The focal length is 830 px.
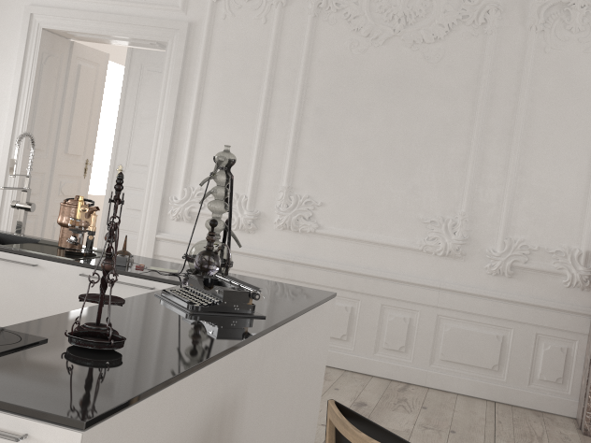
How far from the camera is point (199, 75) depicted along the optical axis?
6815 millimetres

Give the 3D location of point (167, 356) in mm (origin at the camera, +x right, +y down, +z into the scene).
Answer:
(-355, 374, 2320)

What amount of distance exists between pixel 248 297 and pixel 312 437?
4.46ft

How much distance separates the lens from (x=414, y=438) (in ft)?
16.5

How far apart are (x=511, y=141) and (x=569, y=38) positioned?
2.87 ft

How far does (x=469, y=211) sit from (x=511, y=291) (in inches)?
26.3

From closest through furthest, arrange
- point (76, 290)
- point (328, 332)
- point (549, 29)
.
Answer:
point (76, 290)
point (328, 332)
point (549, 29)

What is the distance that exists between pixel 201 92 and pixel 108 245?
4.55m

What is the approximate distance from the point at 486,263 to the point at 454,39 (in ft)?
5.69

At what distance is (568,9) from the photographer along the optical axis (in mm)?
6120

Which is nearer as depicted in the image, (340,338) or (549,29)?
(549,29)

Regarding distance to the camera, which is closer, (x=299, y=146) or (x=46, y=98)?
(x=299, y=146)

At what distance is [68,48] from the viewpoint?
7741 millimetres

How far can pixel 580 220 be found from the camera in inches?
242

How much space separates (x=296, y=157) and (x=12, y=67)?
274 centimetres

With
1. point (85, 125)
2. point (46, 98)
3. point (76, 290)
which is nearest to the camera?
point (76, 290)

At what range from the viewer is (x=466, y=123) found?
6.34m

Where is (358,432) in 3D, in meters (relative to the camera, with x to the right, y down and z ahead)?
(0.18, 0.59, 2.37)

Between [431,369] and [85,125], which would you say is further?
[85,125]

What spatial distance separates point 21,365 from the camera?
6.55 ft

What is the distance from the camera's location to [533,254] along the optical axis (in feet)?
20.5

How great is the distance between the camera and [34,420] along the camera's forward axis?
1.69 m

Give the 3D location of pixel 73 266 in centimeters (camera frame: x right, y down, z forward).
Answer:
(-105, 21, 391)
